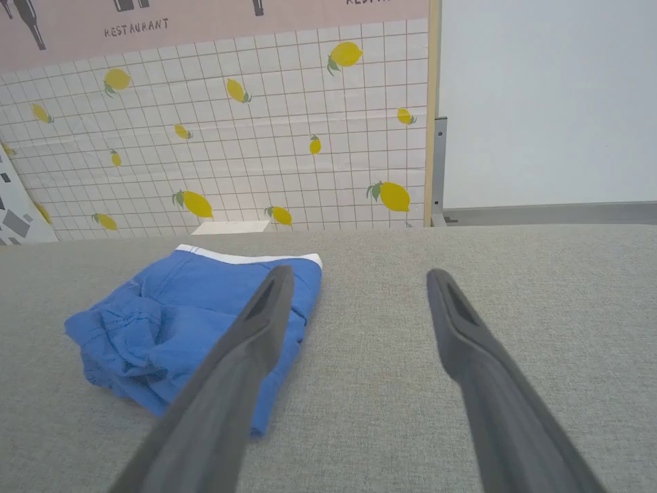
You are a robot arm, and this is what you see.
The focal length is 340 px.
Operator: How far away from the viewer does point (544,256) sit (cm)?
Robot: 34 centimeters
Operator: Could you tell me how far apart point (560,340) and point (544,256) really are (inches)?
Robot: 5 inches
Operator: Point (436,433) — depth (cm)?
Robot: 20 centimeters
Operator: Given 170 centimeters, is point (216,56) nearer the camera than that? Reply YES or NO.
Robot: YES
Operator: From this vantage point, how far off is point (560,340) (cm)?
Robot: 24 centimeters
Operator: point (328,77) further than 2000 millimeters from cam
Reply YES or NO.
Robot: NO
